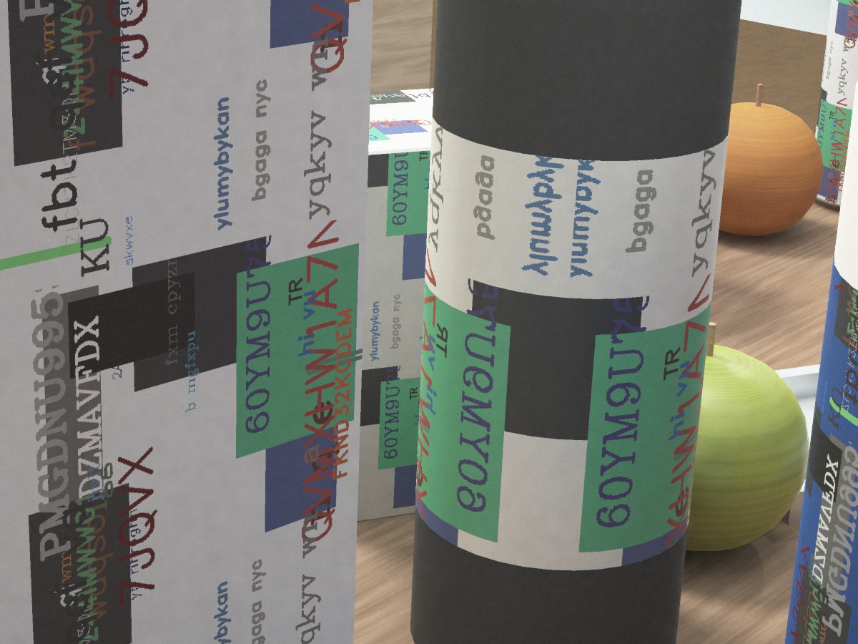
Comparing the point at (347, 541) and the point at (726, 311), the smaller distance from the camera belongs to the point at (347, 541).
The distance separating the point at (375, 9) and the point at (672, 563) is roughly 28.2 inches.
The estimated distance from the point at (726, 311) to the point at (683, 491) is 11.7 inches.
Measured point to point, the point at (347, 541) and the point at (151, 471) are 2.0 inches apart.
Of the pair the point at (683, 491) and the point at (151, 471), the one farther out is the point at (683, 491).
